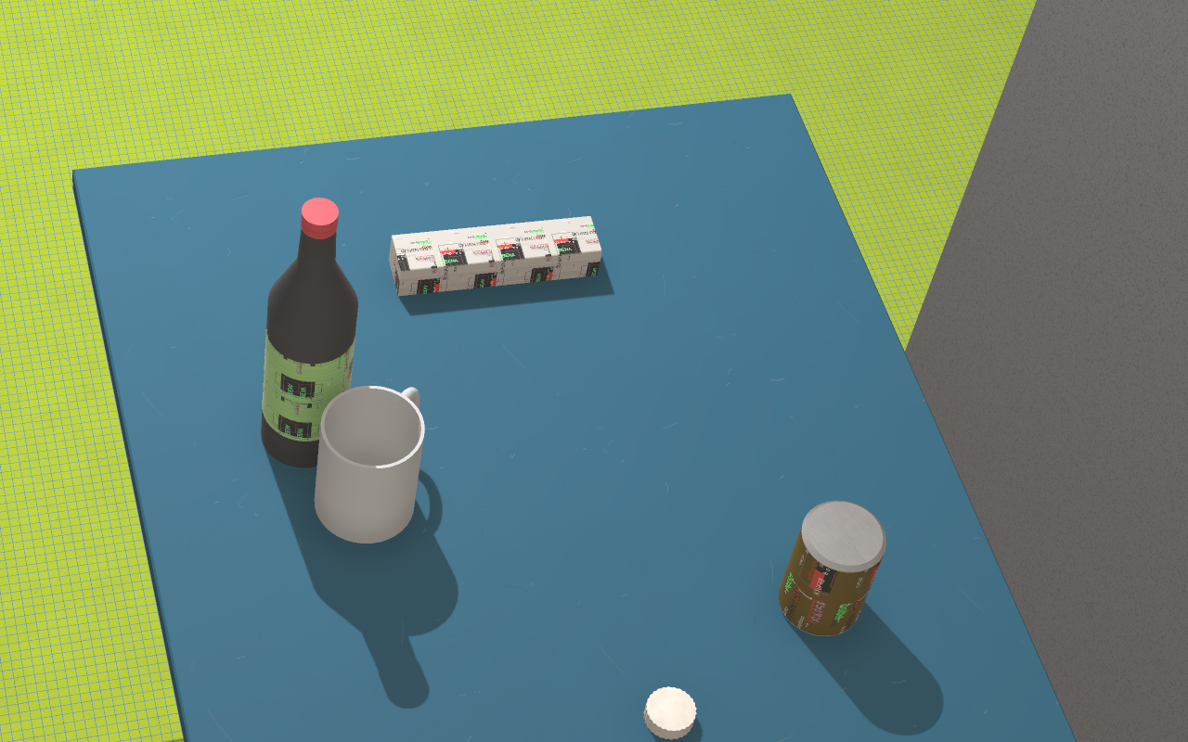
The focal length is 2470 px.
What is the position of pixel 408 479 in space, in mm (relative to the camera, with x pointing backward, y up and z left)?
(-2117, -94, 159)

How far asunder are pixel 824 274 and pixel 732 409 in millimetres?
205

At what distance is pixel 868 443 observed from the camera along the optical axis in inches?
90.96

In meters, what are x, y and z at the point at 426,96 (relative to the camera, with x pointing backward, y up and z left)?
(-3.361, 0.374, 0.228)

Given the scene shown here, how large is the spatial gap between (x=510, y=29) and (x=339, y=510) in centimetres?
146.4

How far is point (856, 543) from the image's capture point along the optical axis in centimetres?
210.0

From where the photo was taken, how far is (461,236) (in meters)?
2.351

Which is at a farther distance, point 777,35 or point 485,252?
point 777,35

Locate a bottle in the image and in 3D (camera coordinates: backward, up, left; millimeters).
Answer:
(307,340), at (-2064, 25, 240)

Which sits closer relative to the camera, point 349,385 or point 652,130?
point 349,385

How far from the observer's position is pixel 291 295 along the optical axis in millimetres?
2048

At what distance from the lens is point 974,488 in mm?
2908

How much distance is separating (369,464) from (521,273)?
266 mm

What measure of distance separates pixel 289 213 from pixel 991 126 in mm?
824

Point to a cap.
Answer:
[669, 712]

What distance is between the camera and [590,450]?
89.02 inches

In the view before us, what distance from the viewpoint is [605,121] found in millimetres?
2526

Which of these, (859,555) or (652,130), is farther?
(652,130)

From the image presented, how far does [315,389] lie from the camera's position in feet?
6.943
